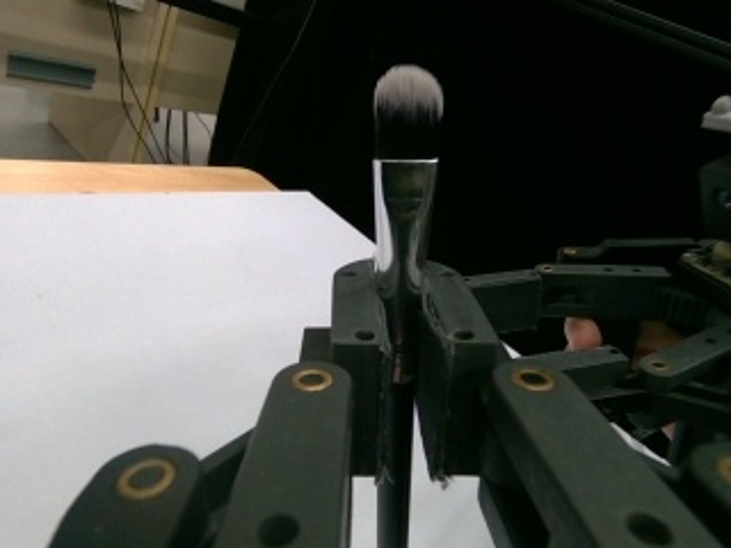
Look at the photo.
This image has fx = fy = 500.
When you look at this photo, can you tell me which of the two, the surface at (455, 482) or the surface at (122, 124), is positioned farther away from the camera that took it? surface at (122, 124)
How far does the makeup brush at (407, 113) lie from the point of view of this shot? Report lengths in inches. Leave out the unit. 3.2
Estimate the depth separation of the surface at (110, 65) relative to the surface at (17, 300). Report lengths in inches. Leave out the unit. 42.4
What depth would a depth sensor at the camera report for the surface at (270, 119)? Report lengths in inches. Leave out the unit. 56.5
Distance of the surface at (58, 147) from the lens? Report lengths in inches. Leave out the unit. 66.3
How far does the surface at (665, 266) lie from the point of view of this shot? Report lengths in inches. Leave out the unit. 8.2
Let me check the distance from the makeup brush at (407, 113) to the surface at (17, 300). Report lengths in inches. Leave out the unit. 11.4
